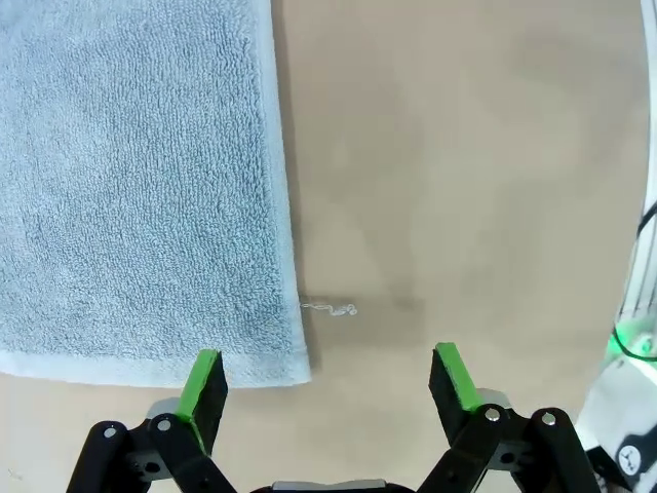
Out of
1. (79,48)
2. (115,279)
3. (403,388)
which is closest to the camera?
(79,48)

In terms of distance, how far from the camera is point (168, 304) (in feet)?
0.50

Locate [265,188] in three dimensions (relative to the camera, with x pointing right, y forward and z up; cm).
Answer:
(-2.3, 13.8, 2.4)

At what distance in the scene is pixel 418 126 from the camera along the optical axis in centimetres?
13.2

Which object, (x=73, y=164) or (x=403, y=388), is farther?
(x=403, y=388)

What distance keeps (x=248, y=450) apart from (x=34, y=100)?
212 millimetres

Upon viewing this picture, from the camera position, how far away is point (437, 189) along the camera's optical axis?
0.461ft

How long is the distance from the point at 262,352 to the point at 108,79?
0.14m

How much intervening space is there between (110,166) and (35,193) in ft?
0.15

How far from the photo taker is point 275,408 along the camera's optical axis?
0.582 feet

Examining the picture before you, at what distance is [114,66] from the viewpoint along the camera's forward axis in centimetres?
11.6

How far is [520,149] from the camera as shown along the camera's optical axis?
0.14 meters

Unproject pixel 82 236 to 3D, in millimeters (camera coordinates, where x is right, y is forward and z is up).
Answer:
(-109, 141, 7)

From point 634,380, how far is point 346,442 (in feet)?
1.20

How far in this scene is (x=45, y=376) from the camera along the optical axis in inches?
6.68

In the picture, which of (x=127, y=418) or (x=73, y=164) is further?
(x=127, y=418)

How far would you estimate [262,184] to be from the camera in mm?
137
